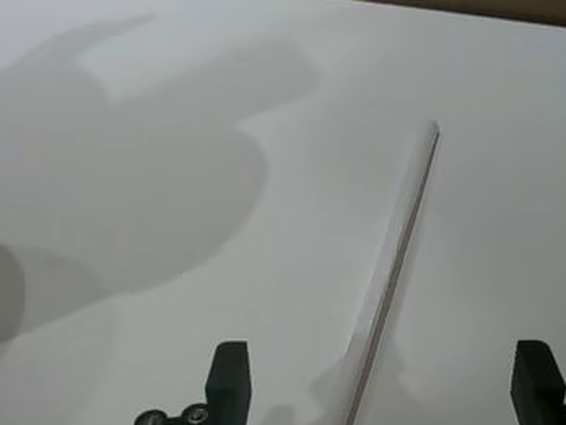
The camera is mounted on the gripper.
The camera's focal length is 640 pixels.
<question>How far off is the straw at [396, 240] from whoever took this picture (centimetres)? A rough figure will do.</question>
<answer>~24 centimetres.</answer>
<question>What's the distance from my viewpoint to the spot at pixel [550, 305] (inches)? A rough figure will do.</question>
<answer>~9 inches.</answer>
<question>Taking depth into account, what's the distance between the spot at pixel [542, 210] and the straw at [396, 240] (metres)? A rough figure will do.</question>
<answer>~0.06 metres.</answer>
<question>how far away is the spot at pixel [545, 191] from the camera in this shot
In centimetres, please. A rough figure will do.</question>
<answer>~26 centimetres.</answer>
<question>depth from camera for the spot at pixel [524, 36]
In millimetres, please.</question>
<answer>~335 millimetres.</answer>
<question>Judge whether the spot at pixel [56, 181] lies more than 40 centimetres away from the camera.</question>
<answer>Nope.</answer>
